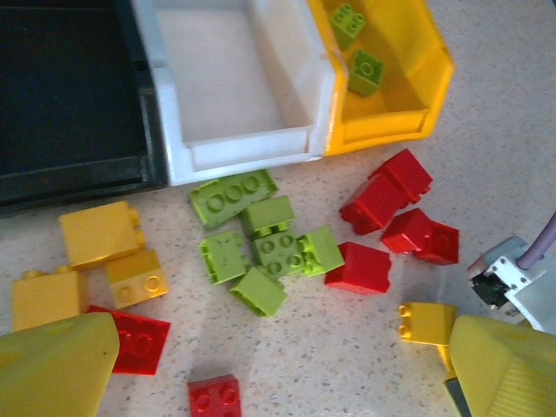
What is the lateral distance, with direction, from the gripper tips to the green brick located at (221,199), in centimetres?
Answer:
Left 4.7 centimetres
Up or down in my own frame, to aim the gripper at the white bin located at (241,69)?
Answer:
Up
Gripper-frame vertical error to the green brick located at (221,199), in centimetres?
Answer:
Down 3.8 centimetres
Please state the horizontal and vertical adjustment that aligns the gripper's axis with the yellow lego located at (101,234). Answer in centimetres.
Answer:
Left 11.0 centimetres, then down 3.3 centimetres
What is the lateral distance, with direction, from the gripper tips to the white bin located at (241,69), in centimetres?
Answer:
Left 3.8 centimetres
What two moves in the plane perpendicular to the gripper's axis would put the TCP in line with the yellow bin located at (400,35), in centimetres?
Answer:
Right 10.8 centimetres, then up 7.4 centimetres
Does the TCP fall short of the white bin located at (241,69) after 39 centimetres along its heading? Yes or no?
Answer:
No
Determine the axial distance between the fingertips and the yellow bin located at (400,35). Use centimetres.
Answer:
28.7 centimetres
